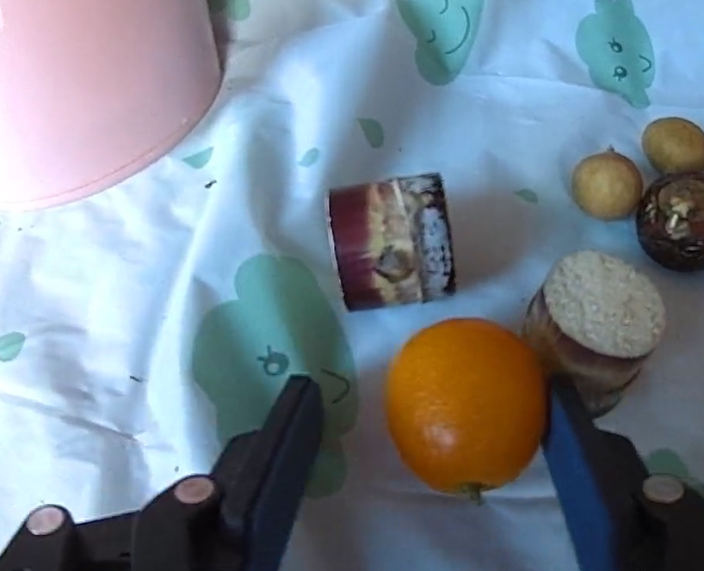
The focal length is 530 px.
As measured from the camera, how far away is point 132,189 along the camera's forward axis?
18.2 cm

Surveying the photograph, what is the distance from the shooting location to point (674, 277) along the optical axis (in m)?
0.150

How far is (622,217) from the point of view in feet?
0.527

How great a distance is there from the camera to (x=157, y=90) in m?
0.182

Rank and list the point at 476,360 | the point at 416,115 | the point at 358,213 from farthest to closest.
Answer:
the point at 416,115, the point at 358,213, the point at 476,360

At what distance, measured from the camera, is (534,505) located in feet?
0.368

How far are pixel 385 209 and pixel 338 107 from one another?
7.1cm

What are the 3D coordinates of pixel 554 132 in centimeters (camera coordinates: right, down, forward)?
(8.1, -6.2, 19.5)

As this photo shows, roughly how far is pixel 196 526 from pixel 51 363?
0.092 m

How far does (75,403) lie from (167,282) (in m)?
0.047

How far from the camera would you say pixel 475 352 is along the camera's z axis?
0.348ft

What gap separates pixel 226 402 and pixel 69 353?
5.8 cm

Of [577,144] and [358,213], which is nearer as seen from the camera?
[358,213]

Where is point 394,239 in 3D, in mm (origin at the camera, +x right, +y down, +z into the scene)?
(10, -11, 124)

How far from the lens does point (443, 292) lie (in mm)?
132

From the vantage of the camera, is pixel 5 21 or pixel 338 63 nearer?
pixel 5 21

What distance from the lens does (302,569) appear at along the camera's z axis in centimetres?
9.9
